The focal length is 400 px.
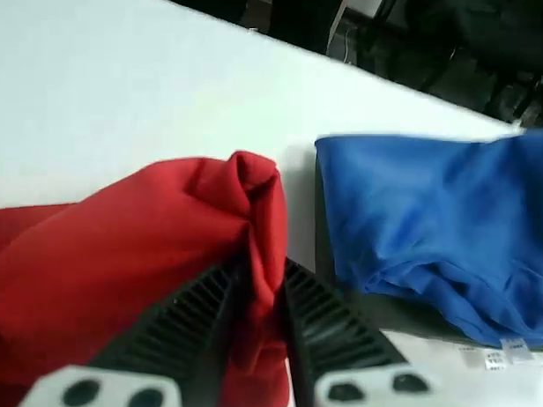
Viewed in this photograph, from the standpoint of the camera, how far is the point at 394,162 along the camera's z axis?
0.25 metres

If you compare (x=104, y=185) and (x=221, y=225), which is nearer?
(x=221, y=225)

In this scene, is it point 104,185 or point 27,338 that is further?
point 104,185

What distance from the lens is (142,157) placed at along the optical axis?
265 millimetres

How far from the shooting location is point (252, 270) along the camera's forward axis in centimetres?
12.6

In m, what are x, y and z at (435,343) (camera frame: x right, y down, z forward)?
(0.099, 0.084, 0.238)

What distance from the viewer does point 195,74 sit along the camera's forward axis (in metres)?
0.33

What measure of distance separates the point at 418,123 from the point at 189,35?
0.22m

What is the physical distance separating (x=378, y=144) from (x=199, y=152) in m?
0.12

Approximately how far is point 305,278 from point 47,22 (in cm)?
31.6

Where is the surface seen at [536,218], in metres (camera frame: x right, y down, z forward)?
(0.154, 0.008, 0.228)

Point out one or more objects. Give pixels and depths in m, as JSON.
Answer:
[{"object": "red shirt", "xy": [256, 191], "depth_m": 0.139}]

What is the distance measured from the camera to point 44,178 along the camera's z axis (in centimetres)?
23.8

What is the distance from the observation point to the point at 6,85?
27.0cm

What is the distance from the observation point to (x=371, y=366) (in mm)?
82

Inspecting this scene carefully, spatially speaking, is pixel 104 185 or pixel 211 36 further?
pixel 211 36

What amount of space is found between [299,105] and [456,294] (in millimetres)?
207

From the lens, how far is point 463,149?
10.63 inches
